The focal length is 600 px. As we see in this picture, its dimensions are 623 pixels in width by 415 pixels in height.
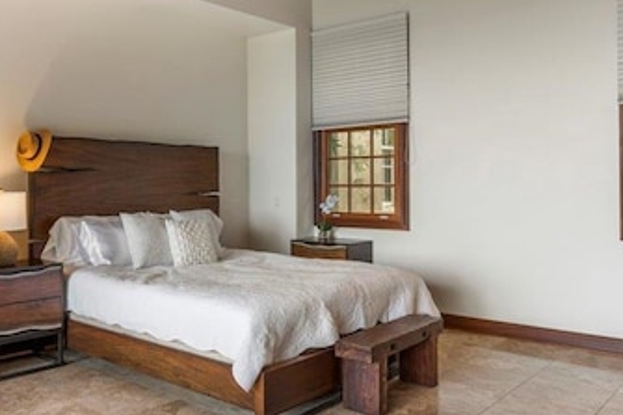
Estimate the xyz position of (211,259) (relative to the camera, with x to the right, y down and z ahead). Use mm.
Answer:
(-789, 400, 4595)

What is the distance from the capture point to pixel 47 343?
4253 millimetres

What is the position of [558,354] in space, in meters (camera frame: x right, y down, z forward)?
(1.76, 1.06, 4.71)

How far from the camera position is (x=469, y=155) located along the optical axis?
5338mm

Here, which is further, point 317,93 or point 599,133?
point 317,93

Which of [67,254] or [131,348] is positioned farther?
[67,254]

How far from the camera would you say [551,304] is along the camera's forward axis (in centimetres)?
502

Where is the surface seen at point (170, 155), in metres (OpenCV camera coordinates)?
(-1.35, -0.50, 5.56)

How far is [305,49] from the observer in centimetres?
614

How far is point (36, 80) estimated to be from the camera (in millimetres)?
4529

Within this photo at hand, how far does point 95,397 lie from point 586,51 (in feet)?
13.8

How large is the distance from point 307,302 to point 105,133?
2800 millimetres

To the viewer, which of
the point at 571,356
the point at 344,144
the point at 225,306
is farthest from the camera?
the point at 344,144

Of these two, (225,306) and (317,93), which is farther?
(317,93)

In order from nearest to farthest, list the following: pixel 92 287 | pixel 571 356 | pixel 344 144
pixel 92 287, pixel 571 356, pixel 344 144

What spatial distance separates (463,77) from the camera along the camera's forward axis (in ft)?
17.5

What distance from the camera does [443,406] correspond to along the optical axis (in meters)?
3.54

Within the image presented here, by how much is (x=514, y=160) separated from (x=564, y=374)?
5.65 feet

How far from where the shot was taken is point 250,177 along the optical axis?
6.54 m

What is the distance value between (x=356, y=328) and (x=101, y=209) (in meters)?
2.48

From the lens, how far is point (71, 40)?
478cm

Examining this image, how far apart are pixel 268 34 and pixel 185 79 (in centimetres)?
102

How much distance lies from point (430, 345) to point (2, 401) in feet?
8.43
